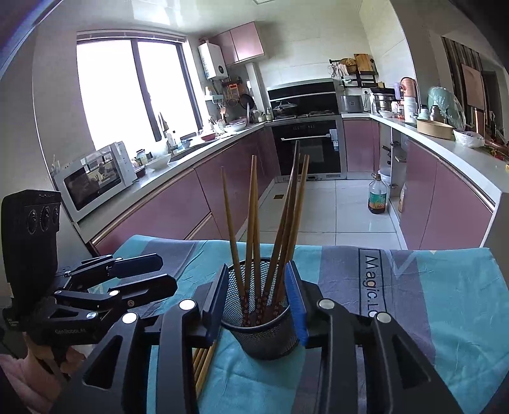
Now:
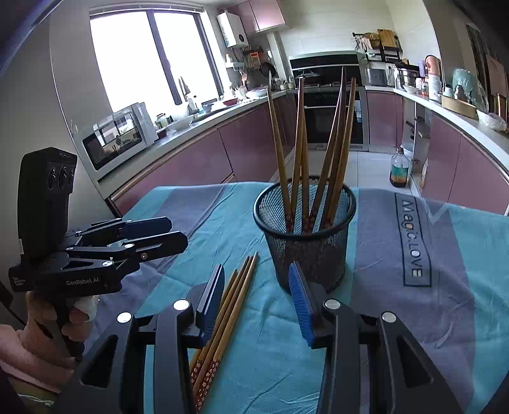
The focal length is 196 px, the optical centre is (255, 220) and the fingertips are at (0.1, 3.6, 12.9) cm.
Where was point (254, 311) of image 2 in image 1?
[220, 370]
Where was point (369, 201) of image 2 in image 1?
[331, 261]
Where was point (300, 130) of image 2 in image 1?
[252, 199]
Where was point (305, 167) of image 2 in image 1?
[256, 248]
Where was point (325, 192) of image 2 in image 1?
[275, 275]
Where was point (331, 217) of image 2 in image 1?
[279, 301]
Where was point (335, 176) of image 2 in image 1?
[283, 262]
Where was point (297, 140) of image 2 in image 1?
[250, 212]
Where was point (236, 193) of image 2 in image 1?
[205, 252]
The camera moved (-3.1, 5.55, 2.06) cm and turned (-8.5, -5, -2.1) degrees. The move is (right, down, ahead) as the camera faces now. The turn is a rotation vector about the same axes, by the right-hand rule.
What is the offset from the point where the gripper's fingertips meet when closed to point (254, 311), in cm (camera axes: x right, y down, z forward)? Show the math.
Match in image 1: (220, 370)
Lens distortion: too large to triangulate
Depth by eye ~ 19.4 cm
Right of the camera ~ -0.1 cm
Down from the camera ~ 9.7 cm
From the fingertips = (right, down, depth) - fingertips = (-0.1, 9.7, 19.4) - (0.1, 3.6, 12.9) = (-0.2, 6.1, 6.5) cm
Between the fingers? no
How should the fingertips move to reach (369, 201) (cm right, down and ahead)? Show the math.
Match in image 1: (331, 261)
Lens distortion: too large to triangulate
Depth by eye ~ 26.6 cm
Right of the camera ~ 17.6 cm
Down from the camera ~ -3.0 cm
From the fingertips = (right, down, depth) - fingertips = (17.6, -3.0, 26.6) - (0.1, 3.6, 12.9) = (17.5, -6.6, 13.7) cm
Between the fingers? no
